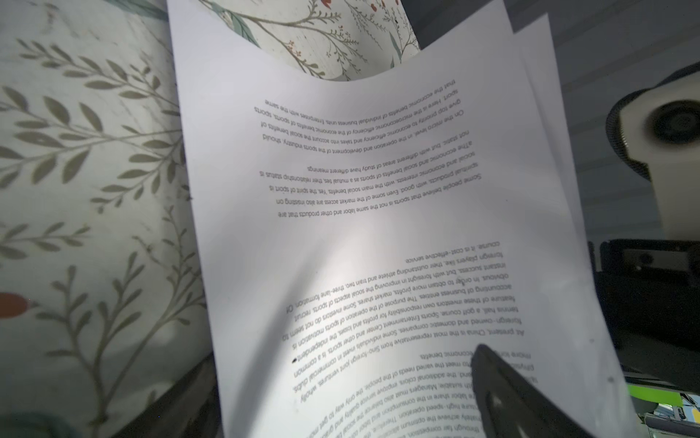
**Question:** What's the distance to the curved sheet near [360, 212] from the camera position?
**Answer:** 15.7 centimeters

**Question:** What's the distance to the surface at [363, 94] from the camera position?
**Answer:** 18.0 centimeters

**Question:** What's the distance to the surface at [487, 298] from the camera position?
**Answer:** 14.3 centimeters

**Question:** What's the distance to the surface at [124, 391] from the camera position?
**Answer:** 7.7 centimeters

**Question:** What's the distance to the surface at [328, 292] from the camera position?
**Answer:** 13.5 centimeters

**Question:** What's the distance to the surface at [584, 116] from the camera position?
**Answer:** 33.0 centimeters

